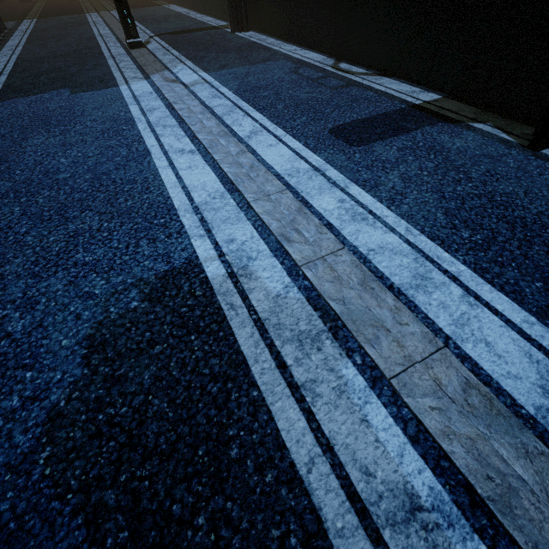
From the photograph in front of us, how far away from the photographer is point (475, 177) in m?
3.62

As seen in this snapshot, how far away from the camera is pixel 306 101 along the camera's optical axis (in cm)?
572

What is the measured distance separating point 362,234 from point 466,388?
66.5 inches

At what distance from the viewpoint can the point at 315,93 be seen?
19.8 ft

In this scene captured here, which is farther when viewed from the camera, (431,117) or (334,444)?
(431,117)

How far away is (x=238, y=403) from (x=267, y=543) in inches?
28.7

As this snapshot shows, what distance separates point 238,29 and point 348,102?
356 inches

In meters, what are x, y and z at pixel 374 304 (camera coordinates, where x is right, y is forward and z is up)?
(0.86, 2.37, -0.26)

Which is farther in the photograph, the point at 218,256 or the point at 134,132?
the point at 134,132

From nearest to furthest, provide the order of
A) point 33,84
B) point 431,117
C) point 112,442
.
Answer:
point 112,442 → point 431,117 → point 33,84

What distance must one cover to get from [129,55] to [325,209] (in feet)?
35.0

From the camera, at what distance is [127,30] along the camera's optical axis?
9.38 m

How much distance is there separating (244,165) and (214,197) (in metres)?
0.82

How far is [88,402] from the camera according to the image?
196 cm

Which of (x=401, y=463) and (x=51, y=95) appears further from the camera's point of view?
(x=51, y=95)

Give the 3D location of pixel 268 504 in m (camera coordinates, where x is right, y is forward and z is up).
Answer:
(-0.04, 1.55, -1.30)

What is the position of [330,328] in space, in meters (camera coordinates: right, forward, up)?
(0.47, 2.30, -0.45)

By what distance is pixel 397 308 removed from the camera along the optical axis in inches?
91.9

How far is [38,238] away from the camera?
3.17m

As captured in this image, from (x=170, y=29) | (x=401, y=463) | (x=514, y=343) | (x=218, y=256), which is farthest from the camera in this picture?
(x=170, y=29)

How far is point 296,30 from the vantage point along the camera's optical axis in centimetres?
904

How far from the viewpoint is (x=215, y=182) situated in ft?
12.7

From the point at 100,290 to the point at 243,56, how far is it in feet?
30.0
